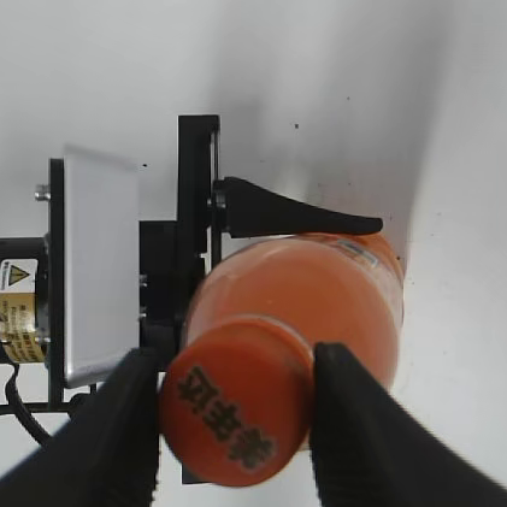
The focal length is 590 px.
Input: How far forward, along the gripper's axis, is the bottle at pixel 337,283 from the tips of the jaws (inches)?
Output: That'd be 1.4 inches.
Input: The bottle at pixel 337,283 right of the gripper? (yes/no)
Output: yes
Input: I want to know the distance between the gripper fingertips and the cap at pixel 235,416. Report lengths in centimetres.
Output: 1.3 centimetres.
